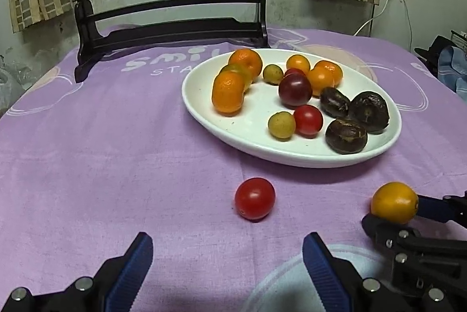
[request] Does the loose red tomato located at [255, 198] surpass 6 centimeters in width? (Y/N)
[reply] N
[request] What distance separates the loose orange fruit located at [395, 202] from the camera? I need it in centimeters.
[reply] 15.3
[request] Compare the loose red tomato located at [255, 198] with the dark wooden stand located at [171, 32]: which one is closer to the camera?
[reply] loose red tomato
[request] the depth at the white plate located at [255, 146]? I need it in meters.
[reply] 0.185
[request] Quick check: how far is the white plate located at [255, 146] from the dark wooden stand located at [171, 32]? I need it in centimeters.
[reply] 35.0
